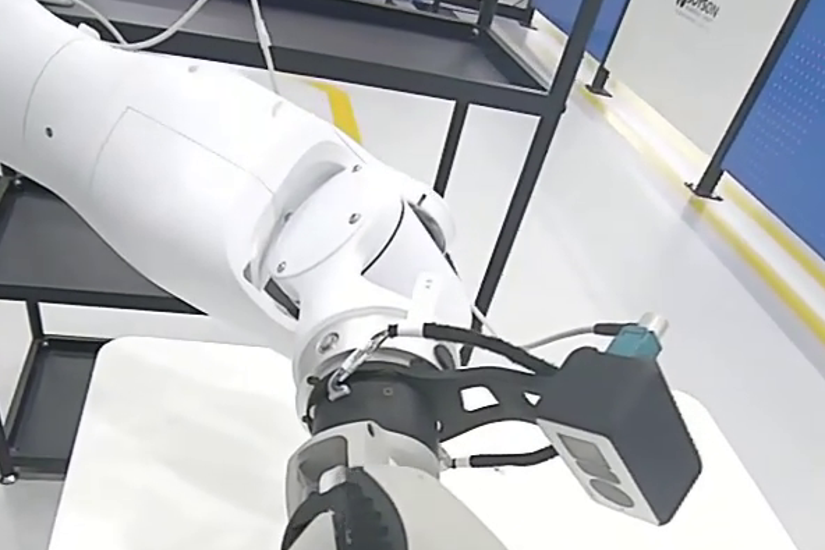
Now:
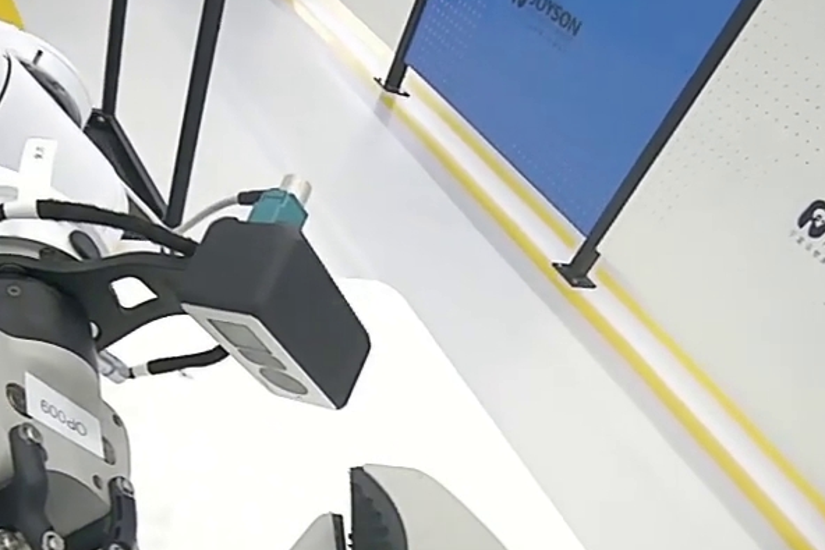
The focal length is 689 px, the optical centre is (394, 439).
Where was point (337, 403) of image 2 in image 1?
[662, 519]
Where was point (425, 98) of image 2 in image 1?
[741, 203]
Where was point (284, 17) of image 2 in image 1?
[597, 128]
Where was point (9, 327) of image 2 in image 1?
[382, 421]
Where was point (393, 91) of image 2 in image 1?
[705, 195]
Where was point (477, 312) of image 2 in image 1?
[778, 427]
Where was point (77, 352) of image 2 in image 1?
[427, 445]
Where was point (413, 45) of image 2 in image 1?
[732, 151]
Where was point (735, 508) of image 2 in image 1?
out of view
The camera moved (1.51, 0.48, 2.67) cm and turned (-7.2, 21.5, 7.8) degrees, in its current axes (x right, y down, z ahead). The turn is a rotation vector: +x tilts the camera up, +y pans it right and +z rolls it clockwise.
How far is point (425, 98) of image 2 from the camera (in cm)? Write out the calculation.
In image 1: (741, 203)
Lens distortion: small
Corrected for the turn = (741, 203) rotated by (7.2, -21.5, -7.8) degrees = (429, 104)
Disparity in y = 104 - 98 = 6 px, too small to triangulate
Depth by eye ≈ 190.1 cm
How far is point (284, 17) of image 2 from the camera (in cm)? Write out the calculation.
In image 1: (597, 128)
Lens distortion: small
Corrected for the turn = (597, 128) rotated by (7.2, -21.5, -7.8) degrees = (286, 19)
Disparity in x = 286 - 284 = 2 px, too small to triangulate
Depth by eye ≈ 197.9 cm
